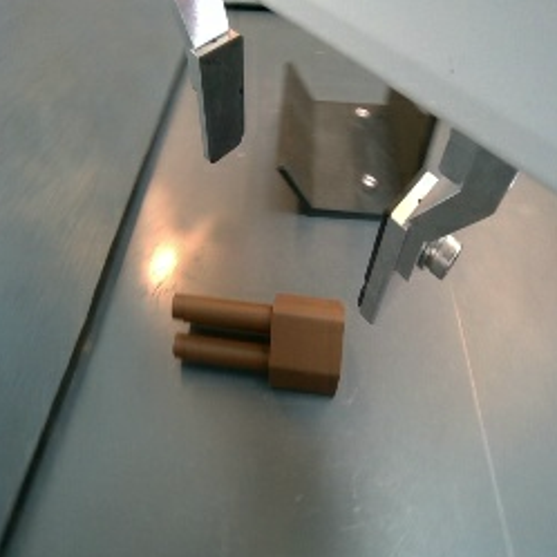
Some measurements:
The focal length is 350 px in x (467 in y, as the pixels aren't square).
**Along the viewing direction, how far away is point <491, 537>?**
Somewhere near 17.8 cm.

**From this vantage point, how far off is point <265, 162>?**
The camera is 31.8 cm from point <265, 162>.

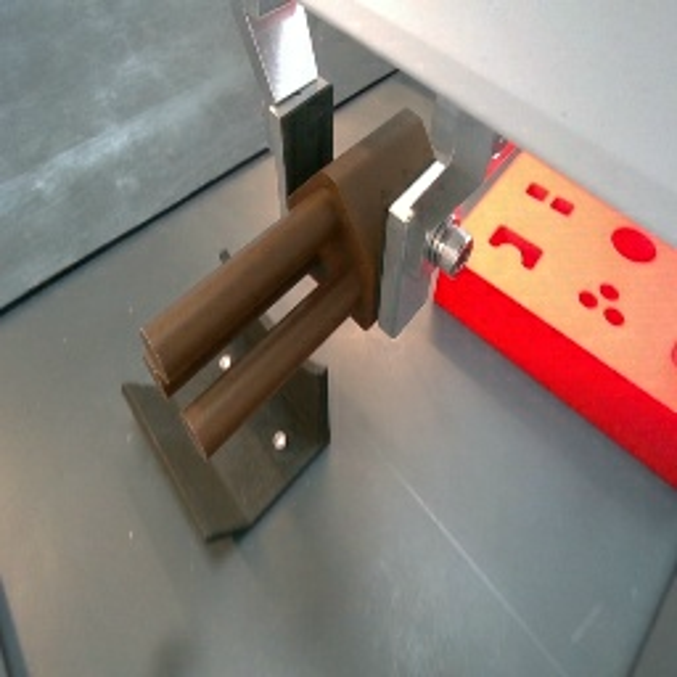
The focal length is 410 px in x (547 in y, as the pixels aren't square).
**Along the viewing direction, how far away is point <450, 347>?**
Somewhere near 36.7 cm.

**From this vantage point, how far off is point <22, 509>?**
The camera is 30.3 cm from point <22, 509>.

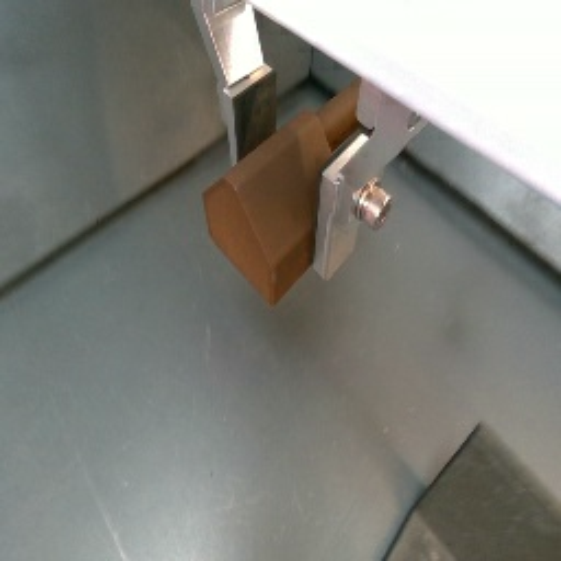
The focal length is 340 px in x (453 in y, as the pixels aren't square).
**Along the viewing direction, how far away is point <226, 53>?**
Somewhere near 12.1 cm.

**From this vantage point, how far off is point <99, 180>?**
The camera is 21.0 cm from point <99, 180>.

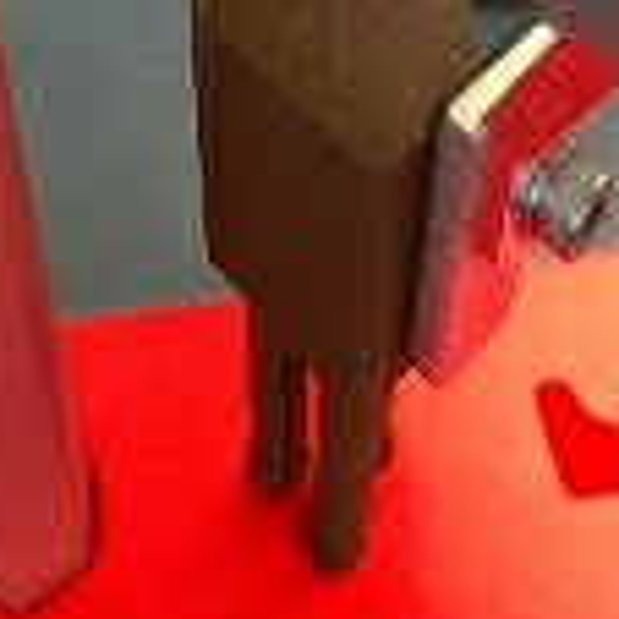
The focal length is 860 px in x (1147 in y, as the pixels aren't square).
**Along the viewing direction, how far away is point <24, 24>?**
Somewhere near 35.9 cm.

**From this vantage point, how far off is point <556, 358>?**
The camera is 21.6 cm from point <556, 358>.

